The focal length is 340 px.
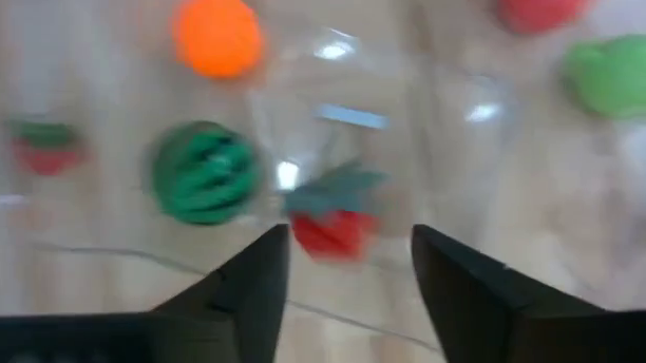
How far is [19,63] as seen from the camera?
0.791 ft

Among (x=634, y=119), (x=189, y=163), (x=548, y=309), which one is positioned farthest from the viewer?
(x=634, y=119)

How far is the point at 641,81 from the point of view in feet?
0.621

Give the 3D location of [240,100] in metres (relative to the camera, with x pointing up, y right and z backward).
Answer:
(0.056, -0.057, -0.237)

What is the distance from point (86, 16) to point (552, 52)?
0.324 m

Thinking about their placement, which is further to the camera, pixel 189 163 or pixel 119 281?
pixel 119 281

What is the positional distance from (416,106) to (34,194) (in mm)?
273

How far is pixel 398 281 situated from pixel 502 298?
0.569ft

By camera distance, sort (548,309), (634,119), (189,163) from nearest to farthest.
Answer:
(548,309) → (189,163) → (634,119)

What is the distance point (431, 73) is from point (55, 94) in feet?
0.859

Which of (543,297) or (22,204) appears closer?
(543,297)

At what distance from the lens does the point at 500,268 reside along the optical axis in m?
0.076

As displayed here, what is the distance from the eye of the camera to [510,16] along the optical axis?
21.8cm

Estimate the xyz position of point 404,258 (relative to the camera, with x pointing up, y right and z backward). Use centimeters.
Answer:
(-5.2, 5.6, -23.4)

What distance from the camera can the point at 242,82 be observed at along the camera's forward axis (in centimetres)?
23.7

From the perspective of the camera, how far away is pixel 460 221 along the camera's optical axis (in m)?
0.233

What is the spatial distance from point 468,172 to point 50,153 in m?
0.274

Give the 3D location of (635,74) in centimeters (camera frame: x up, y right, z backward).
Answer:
(6.0, 17.5, -18.9)

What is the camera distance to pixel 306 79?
23.6 centimetres

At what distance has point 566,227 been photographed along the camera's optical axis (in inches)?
9.09

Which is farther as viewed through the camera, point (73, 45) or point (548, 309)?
point (73, 45)

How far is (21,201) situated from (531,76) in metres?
0.364

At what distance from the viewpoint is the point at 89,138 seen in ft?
0.787
